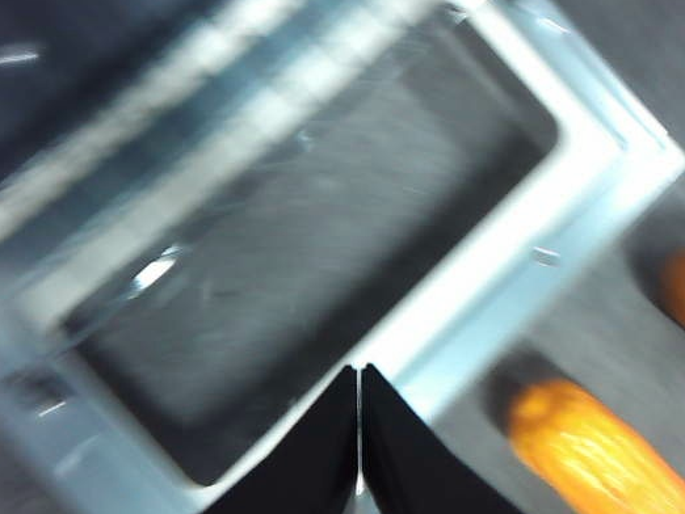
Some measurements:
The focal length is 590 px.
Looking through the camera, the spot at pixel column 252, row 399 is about 0.281 meters away.
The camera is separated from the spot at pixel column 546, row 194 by 0.306 meters.
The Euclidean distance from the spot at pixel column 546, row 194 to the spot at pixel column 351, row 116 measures 0.109 meters.
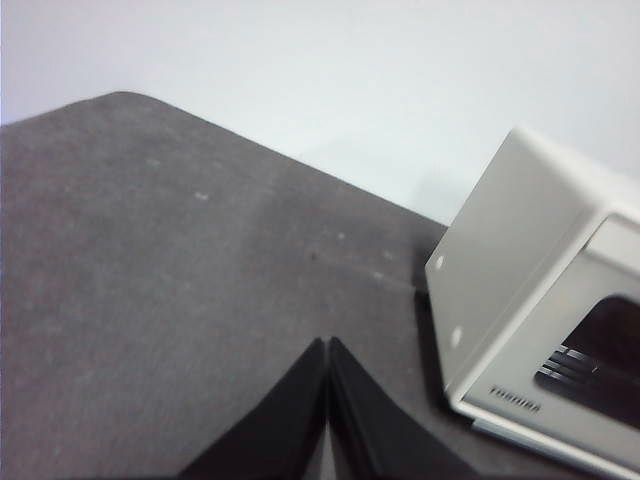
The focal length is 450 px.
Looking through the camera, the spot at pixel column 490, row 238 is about 0.383 meters away.
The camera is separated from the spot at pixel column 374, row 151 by 0.734 meters.
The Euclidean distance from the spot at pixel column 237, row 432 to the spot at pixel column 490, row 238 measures 0.342 meters.
